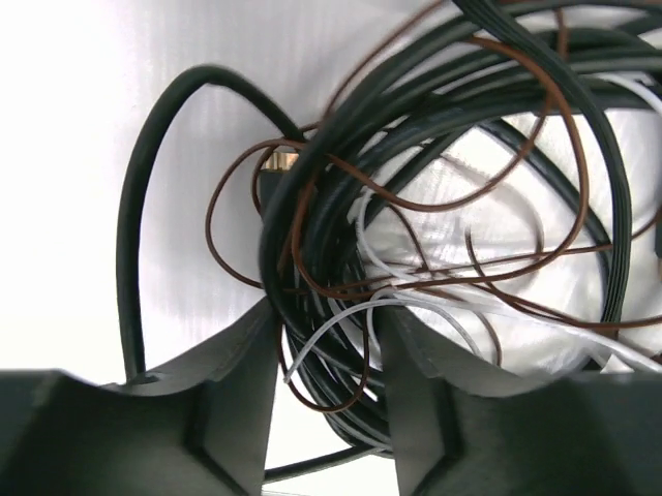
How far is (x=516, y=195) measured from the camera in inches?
5.24

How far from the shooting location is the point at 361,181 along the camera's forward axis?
0.111 metres

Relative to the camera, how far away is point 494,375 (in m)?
0.072

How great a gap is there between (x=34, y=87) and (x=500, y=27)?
0.447 ft

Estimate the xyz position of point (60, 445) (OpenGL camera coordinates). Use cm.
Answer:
(-2.2, -1.6, -3.5)

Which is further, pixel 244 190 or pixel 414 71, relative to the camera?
pixel 244 190

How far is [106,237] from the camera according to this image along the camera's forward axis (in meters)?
0.145

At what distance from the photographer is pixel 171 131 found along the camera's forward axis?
129 mm

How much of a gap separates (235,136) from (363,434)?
0.383 feet

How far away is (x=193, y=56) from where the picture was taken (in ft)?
0.393

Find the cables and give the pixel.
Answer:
[455,196]

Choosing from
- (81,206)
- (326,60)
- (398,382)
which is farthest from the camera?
(81,206)

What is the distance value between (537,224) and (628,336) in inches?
2.47

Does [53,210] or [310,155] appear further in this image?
[53,210]

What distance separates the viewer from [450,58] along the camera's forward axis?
0.113 m

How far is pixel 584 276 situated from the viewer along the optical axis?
0.145 m

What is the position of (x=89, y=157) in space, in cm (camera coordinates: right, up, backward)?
(-7.7, 3.4, -13.3)

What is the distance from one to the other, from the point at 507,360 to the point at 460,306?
3.8cm
